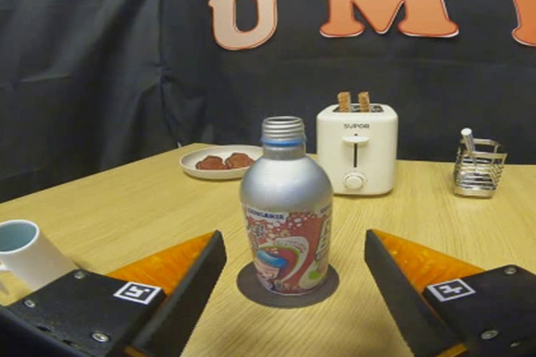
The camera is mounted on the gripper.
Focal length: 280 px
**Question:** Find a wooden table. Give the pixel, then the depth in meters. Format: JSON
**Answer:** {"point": [500, 232], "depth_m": 0.27}

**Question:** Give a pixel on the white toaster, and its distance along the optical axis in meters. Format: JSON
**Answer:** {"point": [356, 147], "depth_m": 0.42}

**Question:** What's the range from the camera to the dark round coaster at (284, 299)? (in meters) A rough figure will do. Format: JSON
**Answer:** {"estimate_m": 0.21}

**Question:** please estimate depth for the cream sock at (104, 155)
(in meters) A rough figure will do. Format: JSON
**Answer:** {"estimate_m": null}

